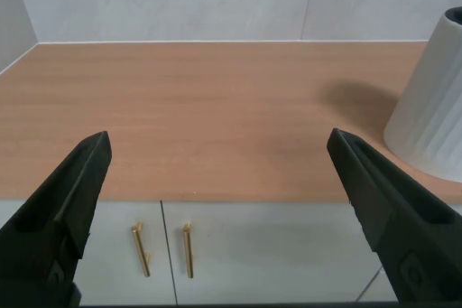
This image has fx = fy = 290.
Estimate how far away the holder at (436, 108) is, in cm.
40.1
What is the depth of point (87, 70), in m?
0.719
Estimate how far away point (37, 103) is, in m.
0.597
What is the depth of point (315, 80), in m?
0.674
